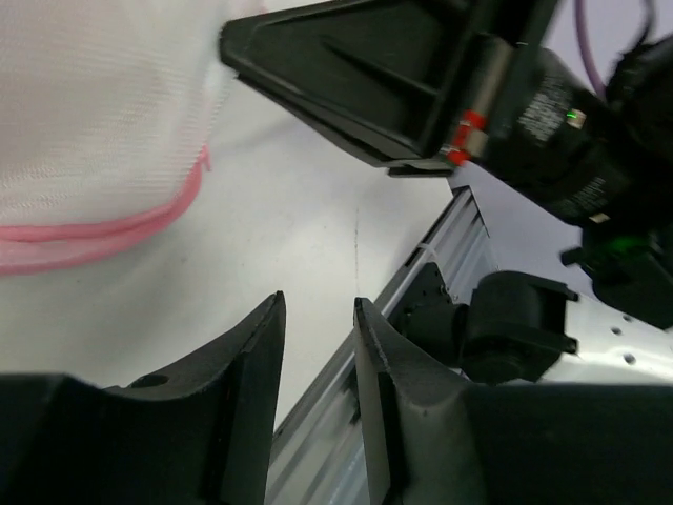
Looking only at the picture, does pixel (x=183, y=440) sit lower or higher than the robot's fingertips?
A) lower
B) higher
A)

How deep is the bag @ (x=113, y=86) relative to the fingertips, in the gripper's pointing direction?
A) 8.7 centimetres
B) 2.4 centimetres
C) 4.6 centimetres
B)

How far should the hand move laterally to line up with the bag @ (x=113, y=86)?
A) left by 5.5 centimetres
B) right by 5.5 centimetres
A)

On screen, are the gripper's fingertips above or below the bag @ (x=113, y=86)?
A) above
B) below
B)

